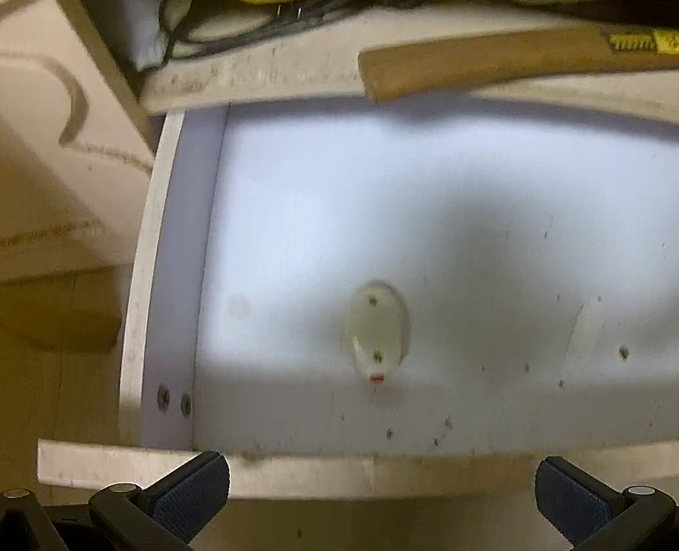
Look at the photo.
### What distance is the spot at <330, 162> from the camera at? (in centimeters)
32.3 cm

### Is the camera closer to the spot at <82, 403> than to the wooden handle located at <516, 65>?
no

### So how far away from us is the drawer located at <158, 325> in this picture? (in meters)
0.235 m

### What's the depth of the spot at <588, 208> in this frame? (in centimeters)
29.6 cm

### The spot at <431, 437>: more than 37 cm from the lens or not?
no

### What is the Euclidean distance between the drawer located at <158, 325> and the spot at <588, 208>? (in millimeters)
273 mm

